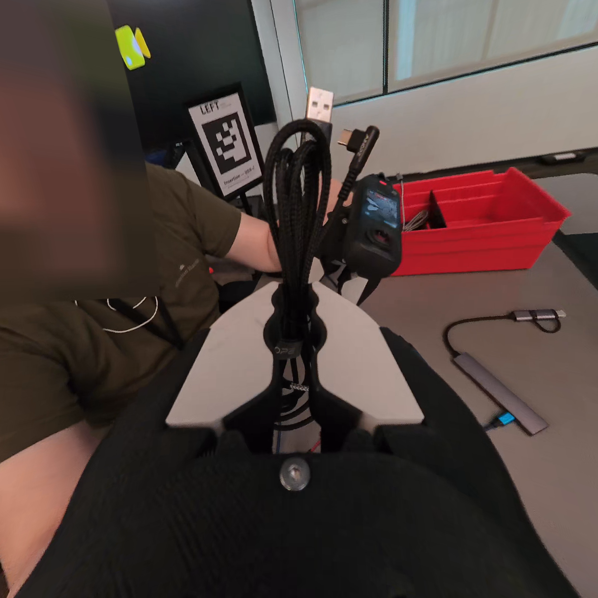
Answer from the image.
Prompt: Which would the camera see as farther away: point 545,131 or point 199,30?
Response: Point 545,131

Prompt: Quick one: depth of point 533,103? [feet]
Response: About 6.9 feet

Prompt: depth of point 388,16
[feet]
Response: About 6.6 feet

Prompt: Looking at this photo, what's the depth of point 404,161? [feet]
Response: About 8.5 feet

Prompt: Figure out whether point 212,309 or point 465,168 is nearer the camera.
Response: Point 212,309

